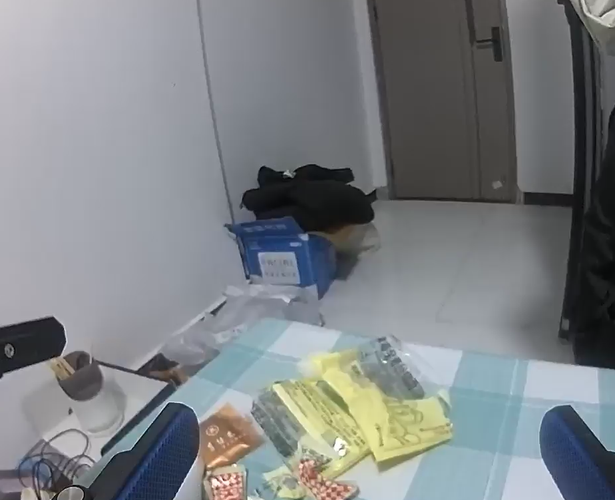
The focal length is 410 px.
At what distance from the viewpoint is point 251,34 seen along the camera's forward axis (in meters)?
1.515

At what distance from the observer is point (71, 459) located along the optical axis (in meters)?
0.727

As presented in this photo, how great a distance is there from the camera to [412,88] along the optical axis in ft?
7.779

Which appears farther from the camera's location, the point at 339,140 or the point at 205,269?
the point at 339,140

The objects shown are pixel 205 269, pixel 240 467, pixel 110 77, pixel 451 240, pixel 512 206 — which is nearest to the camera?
pixel 240 467

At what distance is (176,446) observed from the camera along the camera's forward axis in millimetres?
93

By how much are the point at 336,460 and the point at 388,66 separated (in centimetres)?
253.5

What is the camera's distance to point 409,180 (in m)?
2.610

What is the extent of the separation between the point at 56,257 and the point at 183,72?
0.711 metres

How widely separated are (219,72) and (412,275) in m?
1.077

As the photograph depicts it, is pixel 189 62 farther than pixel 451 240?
No

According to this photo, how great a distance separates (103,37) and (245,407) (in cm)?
108.6

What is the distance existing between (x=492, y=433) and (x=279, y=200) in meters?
1.170

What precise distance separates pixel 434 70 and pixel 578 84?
5.519 ft

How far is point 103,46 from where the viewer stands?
0.957m

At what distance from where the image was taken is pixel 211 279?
141.6 cm

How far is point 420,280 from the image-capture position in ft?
4.997

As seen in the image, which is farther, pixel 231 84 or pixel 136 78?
pixel 231 84

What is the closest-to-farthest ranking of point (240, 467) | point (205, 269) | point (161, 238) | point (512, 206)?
point (240, 467)
point (161, 238)
point (205, 269)
point (512, 206)

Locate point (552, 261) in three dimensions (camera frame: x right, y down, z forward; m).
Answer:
(0.994, 0.031, 1.466)

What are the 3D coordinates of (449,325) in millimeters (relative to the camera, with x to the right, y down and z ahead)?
(434, 232, 1191)

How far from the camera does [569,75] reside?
5.976 ft

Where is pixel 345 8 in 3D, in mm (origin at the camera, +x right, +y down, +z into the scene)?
(177, -1476, 2189)
